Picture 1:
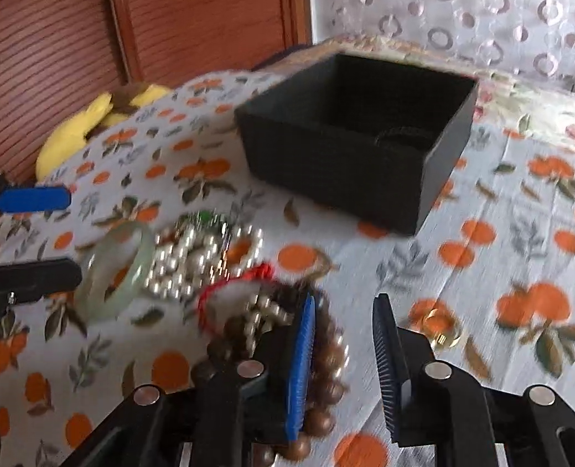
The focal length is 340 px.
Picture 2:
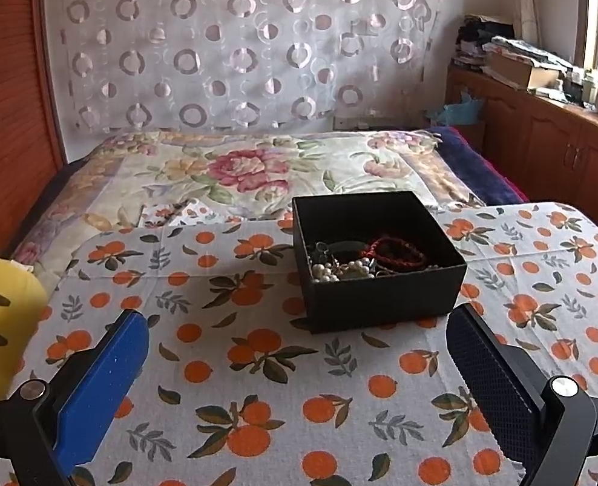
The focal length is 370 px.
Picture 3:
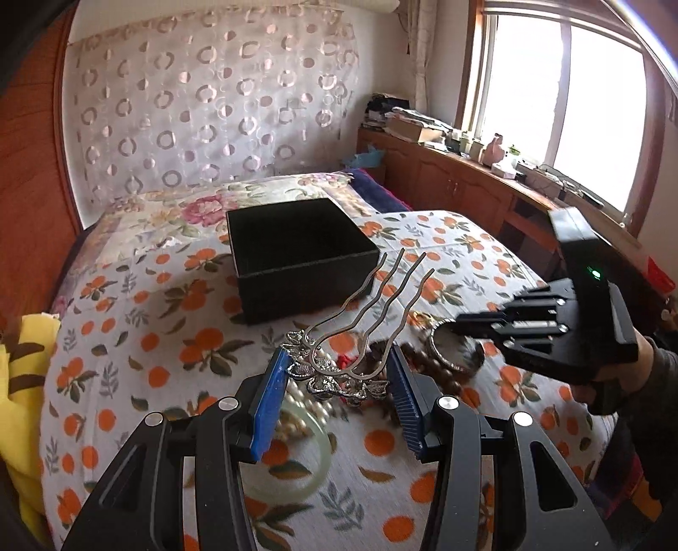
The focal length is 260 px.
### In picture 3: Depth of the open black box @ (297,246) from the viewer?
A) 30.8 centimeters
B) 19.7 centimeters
A) 30.8 centimeters

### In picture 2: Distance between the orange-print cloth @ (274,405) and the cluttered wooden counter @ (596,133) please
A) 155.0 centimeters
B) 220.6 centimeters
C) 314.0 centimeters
A) 155.0 centimeters

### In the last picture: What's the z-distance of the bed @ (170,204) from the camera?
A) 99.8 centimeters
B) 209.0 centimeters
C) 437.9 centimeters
A) 99.8 centimeters

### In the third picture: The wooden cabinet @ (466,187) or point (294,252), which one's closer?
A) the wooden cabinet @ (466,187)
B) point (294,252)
B) point (294,252)

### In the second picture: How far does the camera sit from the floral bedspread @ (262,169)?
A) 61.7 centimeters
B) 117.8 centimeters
B) 117.8 centimeters

